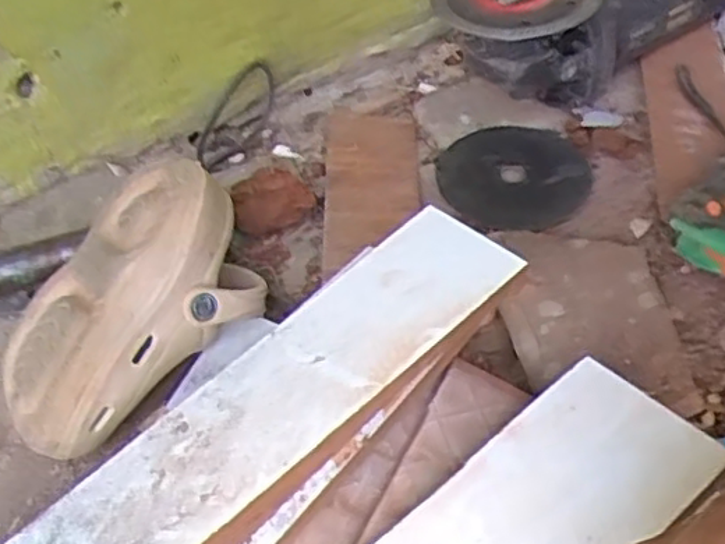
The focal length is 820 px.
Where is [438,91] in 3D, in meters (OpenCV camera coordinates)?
(0.054, -0.129, 0.588)

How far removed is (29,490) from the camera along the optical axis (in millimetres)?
413

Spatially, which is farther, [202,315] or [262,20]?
[262,20]

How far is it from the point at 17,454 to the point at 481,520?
244mm

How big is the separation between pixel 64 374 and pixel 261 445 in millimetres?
107

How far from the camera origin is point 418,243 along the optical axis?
390mm

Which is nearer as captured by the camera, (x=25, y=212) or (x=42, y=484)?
(x=42, y=484)

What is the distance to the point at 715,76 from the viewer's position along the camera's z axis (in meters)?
0.58

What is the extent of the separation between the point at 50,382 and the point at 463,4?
30.6 centimetres

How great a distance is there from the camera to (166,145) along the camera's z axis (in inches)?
21.00

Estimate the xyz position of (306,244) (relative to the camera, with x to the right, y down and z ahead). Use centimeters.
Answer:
(-3.5, -1.7, 50.7)

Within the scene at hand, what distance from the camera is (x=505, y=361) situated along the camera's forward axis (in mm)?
469

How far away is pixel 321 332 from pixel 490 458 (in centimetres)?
9.2

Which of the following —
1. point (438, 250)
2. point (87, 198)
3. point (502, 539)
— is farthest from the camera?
point (87, 198)

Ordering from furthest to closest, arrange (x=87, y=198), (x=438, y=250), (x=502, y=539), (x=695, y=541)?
(x=87, y=198), (x=438, y=250), (x=502, y=539), (x=695, y=541)

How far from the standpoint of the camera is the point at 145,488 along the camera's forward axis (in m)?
0.34

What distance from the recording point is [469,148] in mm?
544

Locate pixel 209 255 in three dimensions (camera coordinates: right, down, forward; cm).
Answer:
(-7.6, -0.8, 40.8)

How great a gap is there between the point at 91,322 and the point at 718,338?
0.33m

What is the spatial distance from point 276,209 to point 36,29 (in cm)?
16.1

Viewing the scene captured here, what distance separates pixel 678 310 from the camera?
0.47 m

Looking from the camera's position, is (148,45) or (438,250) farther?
(148,45)

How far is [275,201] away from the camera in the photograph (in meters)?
0.49
